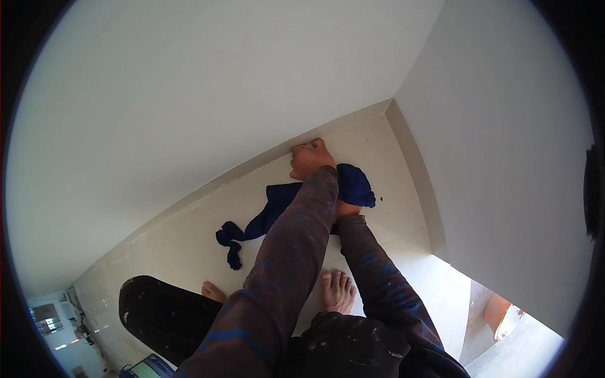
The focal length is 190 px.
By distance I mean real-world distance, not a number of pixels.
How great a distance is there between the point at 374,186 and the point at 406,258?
0.232 meters

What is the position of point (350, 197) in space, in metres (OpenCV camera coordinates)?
(0.110, 0.009, 0.446)

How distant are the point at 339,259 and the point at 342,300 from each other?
0.124 m

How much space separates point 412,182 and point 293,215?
0.385 meters

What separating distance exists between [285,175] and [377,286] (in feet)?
1.143

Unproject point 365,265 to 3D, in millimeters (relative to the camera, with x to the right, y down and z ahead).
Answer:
(129, 151, 373)

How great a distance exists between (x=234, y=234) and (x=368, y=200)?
384mm

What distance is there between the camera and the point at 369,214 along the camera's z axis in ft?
1.639

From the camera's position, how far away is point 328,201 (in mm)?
339

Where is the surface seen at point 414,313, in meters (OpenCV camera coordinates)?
(0.192, 0.209, 0.249)

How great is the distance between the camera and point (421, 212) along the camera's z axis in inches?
18.90

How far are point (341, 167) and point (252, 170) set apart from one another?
0.784 feet

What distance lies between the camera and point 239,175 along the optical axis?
527 mm

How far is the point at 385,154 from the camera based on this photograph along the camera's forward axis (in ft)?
1.622

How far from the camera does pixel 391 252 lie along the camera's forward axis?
0.492 meters

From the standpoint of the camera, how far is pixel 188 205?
56.6 cm

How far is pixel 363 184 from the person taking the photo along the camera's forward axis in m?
0.470

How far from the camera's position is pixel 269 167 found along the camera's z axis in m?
0.507
